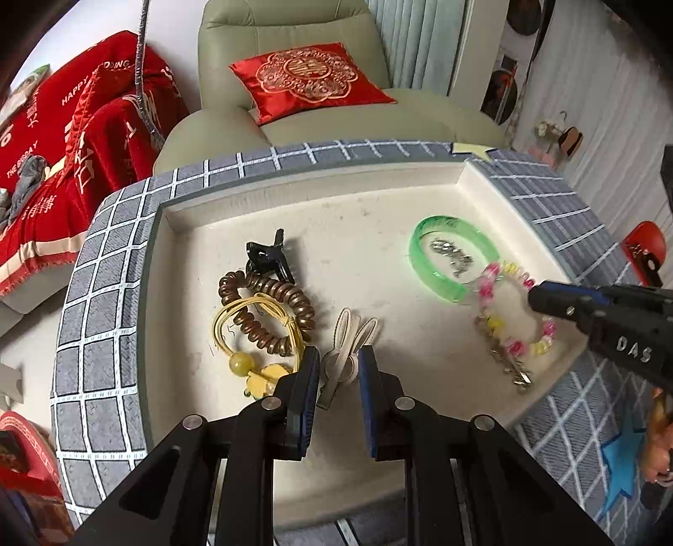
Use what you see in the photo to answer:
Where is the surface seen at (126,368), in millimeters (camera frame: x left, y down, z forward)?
(138, 53, 120)

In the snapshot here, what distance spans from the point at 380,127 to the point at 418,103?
0.30m

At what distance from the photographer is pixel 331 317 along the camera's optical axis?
0.15 metres

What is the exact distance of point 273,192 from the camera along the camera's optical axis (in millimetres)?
187

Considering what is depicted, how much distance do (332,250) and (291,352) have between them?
78 millimetres

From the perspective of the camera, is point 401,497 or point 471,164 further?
point 471,164

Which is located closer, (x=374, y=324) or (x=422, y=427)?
(x=422, y=427)

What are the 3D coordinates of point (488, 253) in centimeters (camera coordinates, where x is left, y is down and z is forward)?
(-11.7, -2.7, 17.9)

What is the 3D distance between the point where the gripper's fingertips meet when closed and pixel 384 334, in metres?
0.03

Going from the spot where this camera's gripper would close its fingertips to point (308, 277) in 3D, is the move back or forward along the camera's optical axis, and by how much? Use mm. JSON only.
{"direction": "forward", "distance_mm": 33}

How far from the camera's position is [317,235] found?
0.602ft

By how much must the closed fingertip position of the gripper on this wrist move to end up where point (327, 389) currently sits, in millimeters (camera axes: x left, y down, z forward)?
(6, 16, -9)

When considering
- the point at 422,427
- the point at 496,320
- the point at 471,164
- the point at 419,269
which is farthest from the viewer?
the point at 471,164

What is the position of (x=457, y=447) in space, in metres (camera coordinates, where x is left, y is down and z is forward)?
(-0.036, 0.049, 0.062)

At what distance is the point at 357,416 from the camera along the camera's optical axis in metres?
0.12

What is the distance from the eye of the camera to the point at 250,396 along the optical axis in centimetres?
12.0

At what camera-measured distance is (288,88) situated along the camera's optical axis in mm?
539

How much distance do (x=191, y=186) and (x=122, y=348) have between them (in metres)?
0.18

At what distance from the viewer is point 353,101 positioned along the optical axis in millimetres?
589

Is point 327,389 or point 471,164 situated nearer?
point 327,389

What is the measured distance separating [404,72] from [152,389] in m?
1.28

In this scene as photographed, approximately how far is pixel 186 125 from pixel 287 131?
0.25 m

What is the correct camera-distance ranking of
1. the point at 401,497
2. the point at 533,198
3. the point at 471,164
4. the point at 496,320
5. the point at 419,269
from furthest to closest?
the point at 533,198 > the point at 471,164 > the point at 419,269 > the point at 496,320 > the point at 401,497

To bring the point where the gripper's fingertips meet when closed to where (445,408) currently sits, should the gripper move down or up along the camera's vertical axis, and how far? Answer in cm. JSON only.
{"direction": "down", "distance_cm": 3.1}

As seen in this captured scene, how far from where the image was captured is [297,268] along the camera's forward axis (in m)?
0.17

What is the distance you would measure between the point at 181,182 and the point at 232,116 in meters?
0.45

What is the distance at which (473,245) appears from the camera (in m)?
0.19
